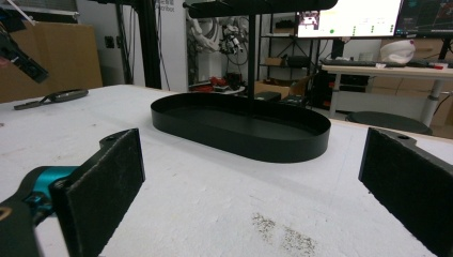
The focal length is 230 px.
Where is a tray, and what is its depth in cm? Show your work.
Pixel: (270, 132)
Edge pixels: (152, 112), (327, 141)
Size in pixels = √((327 − 152)² + (141 − 112)²) = 177 px
Real size ≈ 25.5 cm
Depth = focal length × real size ÷ size in pixels = 230 × 25.5 ÷ 177 = 33.1 cm
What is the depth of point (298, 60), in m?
2.91
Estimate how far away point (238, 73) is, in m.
3.48
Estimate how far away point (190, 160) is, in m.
0.28
